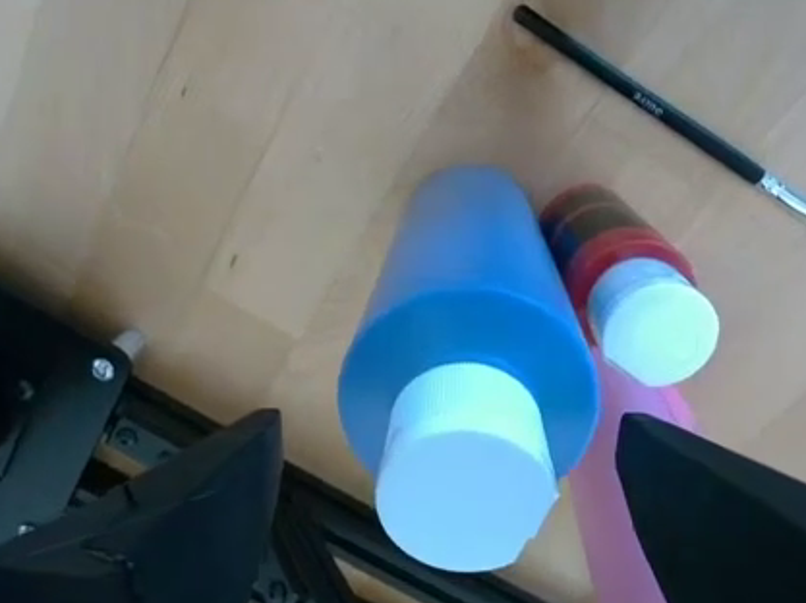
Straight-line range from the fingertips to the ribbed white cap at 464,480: 1.5 cm.
